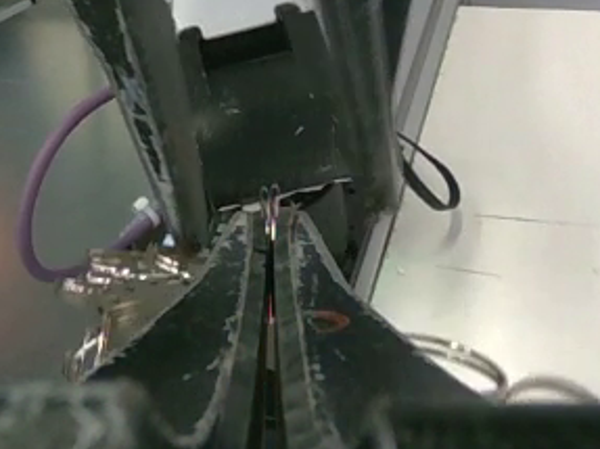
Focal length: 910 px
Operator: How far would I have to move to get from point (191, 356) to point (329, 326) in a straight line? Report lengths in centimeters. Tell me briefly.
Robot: My estimate is 1.6 centimetres.
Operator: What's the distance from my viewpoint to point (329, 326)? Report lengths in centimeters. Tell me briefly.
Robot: Estimated at 9.6 centimetres.
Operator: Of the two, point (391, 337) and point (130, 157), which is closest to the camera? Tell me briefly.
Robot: Point (391, 337) is nearer.
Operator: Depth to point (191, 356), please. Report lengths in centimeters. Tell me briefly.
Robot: 8.8 centimetres from the camera.
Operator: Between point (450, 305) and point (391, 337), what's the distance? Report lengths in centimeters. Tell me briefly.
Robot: About 37.0 centimetres, straight-line.
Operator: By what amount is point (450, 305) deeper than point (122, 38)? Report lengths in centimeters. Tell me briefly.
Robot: That's about 28.6 centimetres.
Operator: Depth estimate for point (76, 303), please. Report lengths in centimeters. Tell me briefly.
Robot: Close to 48.7 centimetres.
